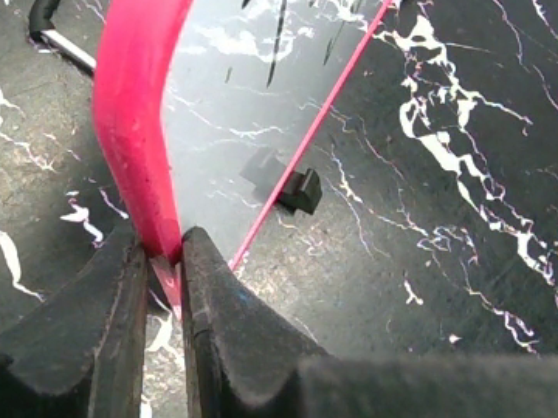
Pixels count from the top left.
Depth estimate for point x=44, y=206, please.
Approximately 0.307 m.

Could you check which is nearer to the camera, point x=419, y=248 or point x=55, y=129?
Point x=55, y=129.

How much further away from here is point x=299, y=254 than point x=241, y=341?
Approximately 0.274 m.

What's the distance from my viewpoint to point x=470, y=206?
Approximately 0.404 m.

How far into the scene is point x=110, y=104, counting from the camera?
Approximately 0.067 m.

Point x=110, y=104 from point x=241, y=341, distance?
Approximately 0.034 m.

